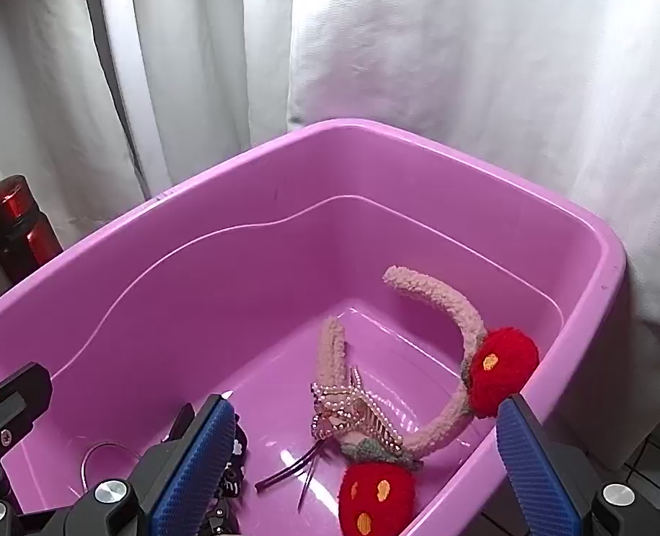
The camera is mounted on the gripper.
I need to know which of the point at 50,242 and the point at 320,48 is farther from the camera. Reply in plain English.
Given the point at 50,242 and the point at 320,48, the farther one from the lens is the point at 50,242.
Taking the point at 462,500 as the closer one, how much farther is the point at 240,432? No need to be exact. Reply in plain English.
Compared with the point at 462,500, the point at 240,432 is farther from the lens by 21 cm.
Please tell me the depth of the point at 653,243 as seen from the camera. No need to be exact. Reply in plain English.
The z-distance from the camera to the point at 653,243 is 19 cm.
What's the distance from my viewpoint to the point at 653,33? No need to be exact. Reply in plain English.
In this image, the depth of the point at 653,33 is roughly 15 cm.
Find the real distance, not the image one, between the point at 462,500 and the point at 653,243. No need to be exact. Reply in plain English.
The point at 462,500 and the point at 653,243 are 17 cm apart.
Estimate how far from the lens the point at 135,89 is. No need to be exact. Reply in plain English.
The range from the camera to the point at 135,89 is 38 cm.
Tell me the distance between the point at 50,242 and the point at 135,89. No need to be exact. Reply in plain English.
A straight line from the point at 50,242 to the point at 135,89 would be 17 cm long.
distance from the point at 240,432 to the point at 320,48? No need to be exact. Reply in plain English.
A string stretched from the point at 240,432 to the point at 320,48 would measure 30 cm.
